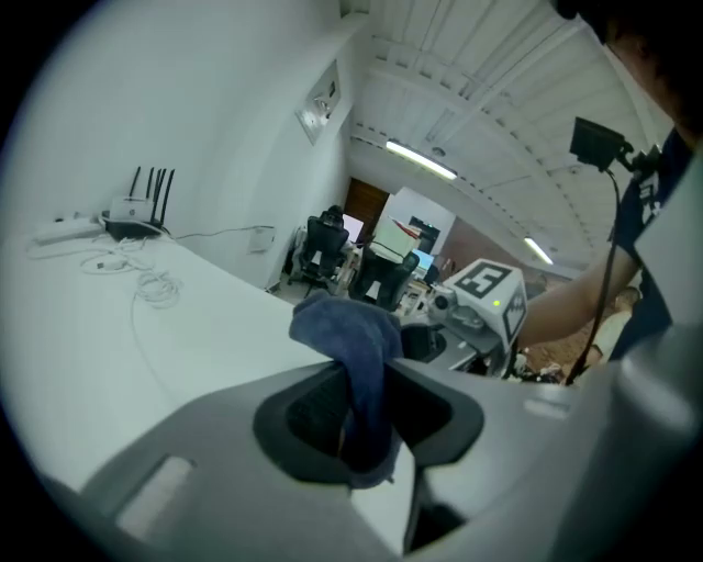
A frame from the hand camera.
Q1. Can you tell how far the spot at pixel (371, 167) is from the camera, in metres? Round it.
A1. 3.3 m

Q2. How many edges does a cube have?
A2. A cube has twelve edges.

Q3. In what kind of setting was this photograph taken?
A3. It was taken indoors, in a room that resembles an office or workshop.

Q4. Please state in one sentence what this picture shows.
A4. The picture is a wide-angle view from a gripper holding a piece of fabric beside a white surface in an indoor workspace.

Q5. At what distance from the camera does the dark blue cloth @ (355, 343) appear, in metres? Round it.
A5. 0.1 m

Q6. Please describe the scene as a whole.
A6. In the foreground, a grey gripper with black fingertips holds a dark blue cloth next to a white tabletop, on which there are cables and a device with several black antennas. A second gripper bearing a black-and-white marker pattern is visible to the right, near a person's arm. Office chairs, screens and ceiling lights can be seen in the background.

